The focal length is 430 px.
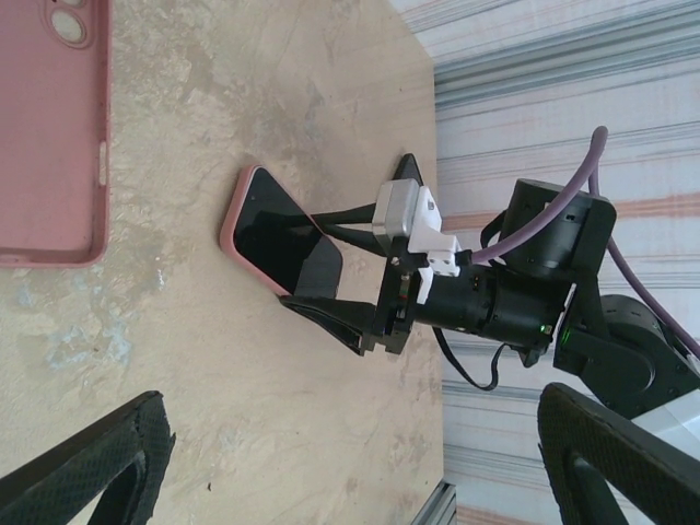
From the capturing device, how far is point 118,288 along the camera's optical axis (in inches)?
8.82

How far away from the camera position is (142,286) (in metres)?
0.236

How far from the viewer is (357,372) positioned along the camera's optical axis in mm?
452

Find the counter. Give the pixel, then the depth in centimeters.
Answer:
(219, 416), 28.2 centimeters

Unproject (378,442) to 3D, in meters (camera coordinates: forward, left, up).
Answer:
(0.495, -0.039, -0.213)

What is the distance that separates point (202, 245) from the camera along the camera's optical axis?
27.5cm

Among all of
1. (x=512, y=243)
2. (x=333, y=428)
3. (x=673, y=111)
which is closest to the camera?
(x=512, y=243)

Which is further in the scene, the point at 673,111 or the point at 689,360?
the point at 673,111

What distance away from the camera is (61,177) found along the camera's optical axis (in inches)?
7.88

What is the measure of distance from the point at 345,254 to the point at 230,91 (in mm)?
196

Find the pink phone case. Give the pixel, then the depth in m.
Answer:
[50,143], 0.196 m

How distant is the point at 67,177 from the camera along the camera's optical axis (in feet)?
0.665

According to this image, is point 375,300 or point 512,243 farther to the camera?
point 375,300

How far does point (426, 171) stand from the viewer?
0.671m

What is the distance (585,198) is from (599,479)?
23.7 centimetres

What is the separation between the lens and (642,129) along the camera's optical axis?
0.641m

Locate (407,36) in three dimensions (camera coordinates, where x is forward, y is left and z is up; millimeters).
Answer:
(619, -90, 326)

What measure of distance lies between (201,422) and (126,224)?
0.131m

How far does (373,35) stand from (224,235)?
36.6 cm
